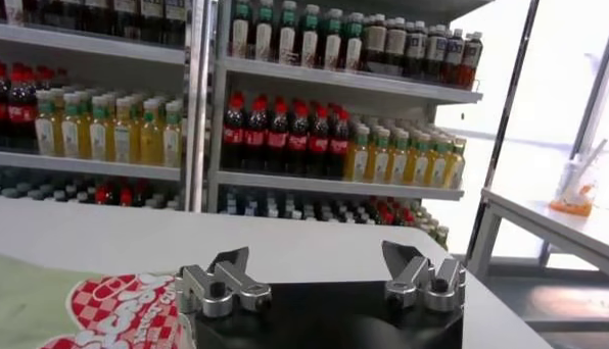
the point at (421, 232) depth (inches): 24
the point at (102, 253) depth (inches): 17
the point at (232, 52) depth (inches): 41
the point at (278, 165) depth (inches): 45
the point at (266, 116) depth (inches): 44
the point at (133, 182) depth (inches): 49
